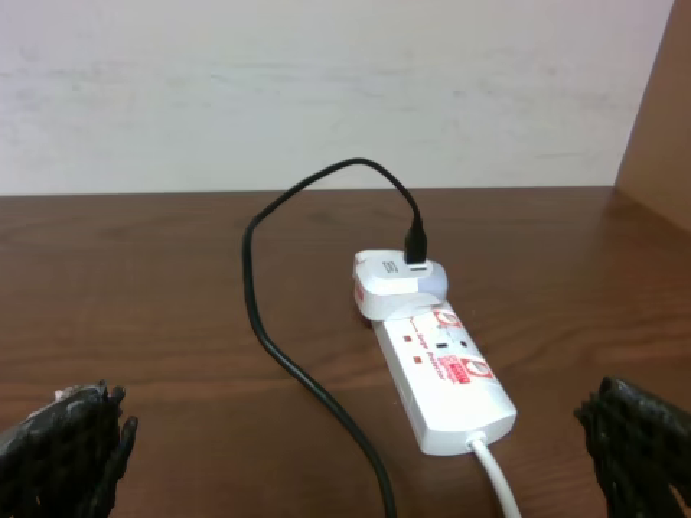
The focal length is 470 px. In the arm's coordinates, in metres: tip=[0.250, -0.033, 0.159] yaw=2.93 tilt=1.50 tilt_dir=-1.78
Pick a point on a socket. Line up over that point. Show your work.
Socket: at (446, 378)
Spot straight below the gripper: below the image
Error right in the image ≈ 0.071 m
Error up in the image ≈ 0.166 m
Image right, in the arm's axes = (cos(yaw), sin(yaw)) = (cos(2.93), sin(2.93)) = (-0.978, 0.210)
Image up, in the arm's axes = (-sin(yaw), cos(yaw)) = (-0.210, -0.978)
Move = error right × image right + error up × image up = 0.071 × (-0.978, 0.210) + 0.166 × (-0.210, -0.978) = (-0.104, -0.147) m
New position = tip + move = (0.250, -0.033) + (-0.104, -0.147) = (0.146, -0.180) m
Length of the move = √((-0.104)² + (-0.147)²) = 0.180 m
Lined up before moving (within 0.02 m)? 0.180 ≥ 0.02, so no
